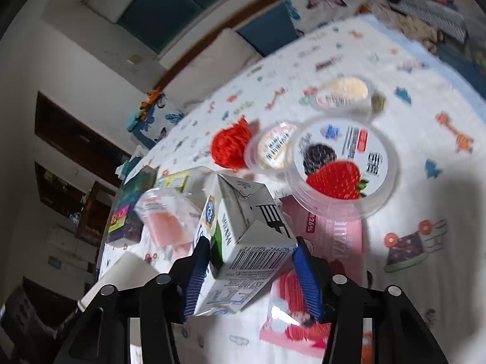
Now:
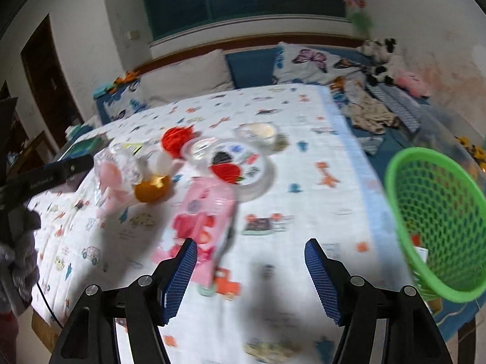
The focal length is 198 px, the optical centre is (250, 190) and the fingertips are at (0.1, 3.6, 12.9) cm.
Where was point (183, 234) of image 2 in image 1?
[301, 301]
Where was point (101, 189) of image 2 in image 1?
[160, 245]
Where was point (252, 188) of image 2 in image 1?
[382, 191]
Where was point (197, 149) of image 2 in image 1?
[267, 150]
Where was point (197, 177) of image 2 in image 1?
[287, 197]
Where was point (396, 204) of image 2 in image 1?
out of view
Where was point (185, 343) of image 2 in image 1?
out of view
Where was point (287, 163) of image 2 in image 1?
[402, 129]
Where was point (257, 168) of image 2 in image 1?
[376, 155]
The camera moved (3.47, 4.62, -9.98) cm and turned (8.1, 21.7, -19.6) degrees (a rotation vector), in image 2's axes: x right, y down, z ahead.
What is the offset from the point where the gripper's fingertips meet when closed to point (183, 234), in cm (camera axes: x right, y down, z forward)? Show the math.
In image 1: (301, 301)
Lens distortion: too large to triangulate
Depth ≈ 20.3 cm
Right of the camera ≈ -7.4 cm
Down from the camera ≈ 4.8 cm
Offset = (right, down, depth) − fingertips = (-7.4, 4.8, 20.3) − (0.1, 3.6, 12.9) = (-7.5, 1.2, 7.4) cm
Between the fingers? no
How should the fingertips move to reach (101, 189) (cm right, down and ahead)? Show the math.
In image 1: (160, 245)
Lens distortion: too large to triangulate
Depth ≈ 24.8 cm
Right of the camera ≈ -23.8 cm
Down from the camera ≈ -0.3 cm
Offset = (right, down, depth) − fingertips = (-23.8, -0.3, 24.8) − (0.1, 3.6, 12.9) = (-23.9, -3.9, 11.9) cm
Between the fingers? no
